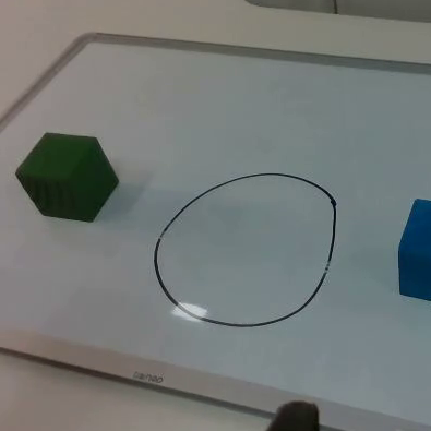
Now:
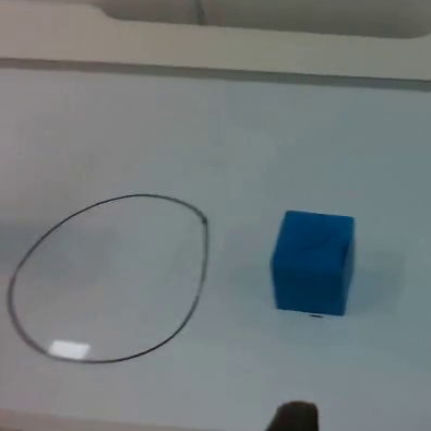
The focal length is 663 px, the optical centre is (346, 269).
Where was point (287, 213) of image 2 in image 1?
[416, 201]
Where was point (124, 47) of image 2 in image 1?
[265, 30]
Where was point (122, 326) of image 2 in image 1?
[252, 297]
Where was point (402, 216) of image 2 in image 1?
out of view
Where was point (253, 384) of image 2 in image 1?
[373, 366]
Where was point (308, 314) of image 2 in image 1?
[430, 303]
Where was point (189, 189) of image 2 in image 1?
[320, 171]
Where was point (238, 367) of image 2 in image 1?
[359, 347]
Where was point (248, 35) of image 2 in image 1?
[384, 23]
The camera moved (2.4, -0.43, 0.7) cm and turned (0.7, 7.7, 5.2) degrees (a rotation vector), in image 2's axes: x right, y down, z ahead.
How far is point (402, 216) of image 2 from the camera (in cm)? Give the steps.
In image 1: out of view, so can't triangulate
Estimated depth ≈ 51.5 cm
